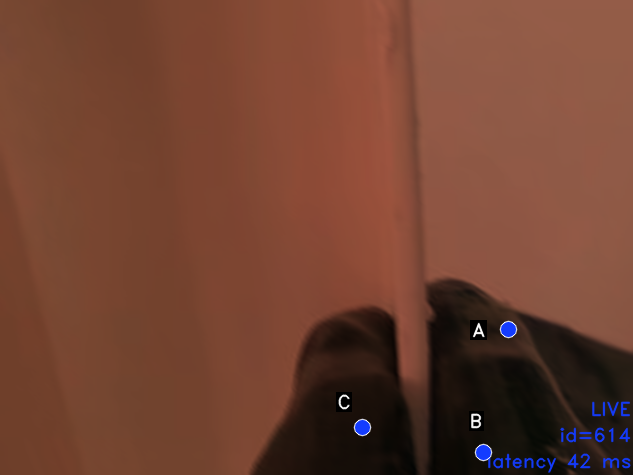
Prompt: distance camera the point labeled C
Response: Approximately 6.7 cm

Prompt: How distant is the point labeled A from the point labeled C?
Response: Approximately 1.7 cm

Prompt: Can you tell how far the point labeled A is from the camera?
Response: Approximately 7.4 cm

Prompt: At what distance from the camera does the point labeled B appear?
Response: Approximately 6.1 cm

